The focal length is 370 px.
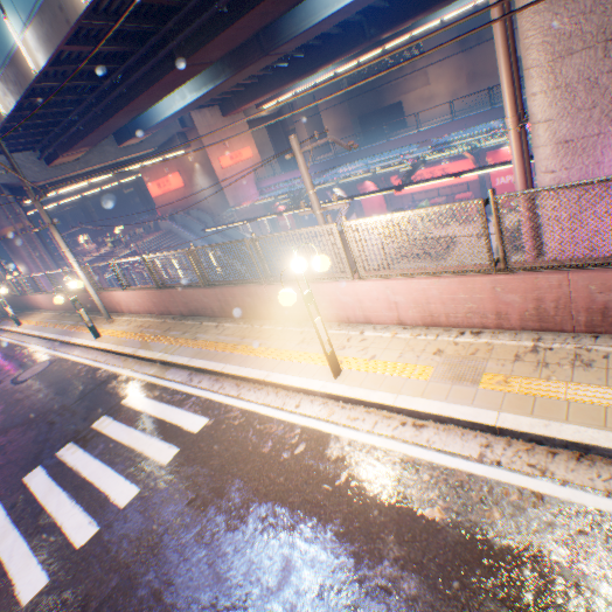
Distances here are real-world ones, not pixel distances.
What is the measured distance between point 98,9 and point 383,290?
43.1 feet

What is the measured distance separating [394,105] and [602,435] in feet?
173

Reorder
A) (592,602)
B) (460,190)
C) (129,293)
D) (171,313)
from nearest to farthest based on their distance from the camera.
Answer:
(592,602) < (171,313) < (129,293) < (460,190)

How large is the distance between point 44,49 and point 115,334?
10.4m

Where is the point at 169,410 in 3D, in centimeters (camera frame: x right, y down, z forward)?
(-287, 218, 793)

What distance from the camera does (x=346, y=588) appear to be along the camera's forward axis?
390 centimetres

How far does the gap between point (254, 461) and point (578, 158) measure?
6.80 meters

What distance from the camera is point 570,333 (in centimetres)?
553

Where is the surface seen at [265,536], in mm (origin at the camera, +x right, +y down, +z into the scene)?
(-494, 2790, 4688)

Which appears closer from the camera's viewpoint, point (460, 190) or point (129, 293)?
point (129, 293)

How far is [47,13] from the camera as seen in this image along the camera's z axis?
11.6m

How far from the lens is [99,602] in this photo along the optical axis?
4.69 m

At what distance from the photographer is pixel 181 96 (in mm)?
21976

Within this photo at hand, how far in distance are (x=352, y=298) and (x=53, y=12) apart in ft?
44.5

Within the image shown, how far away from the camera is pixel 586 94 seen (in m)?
5.22

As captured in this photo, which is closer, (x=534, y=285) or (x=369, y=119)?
(x=534, y=285)

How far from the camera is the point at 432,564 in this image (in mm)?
3820

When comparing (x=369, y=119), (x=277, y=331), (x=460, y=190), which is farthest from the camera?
(x=369, y=119)

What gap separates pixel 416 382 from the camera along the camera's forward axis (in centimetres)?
580

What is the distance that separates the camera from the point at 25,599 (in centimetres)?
509

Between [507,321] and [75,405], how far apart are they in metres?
10.1

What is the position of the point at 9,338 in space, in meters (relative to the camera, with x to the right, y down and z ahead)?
(-15.63, 1.65, 19.58)
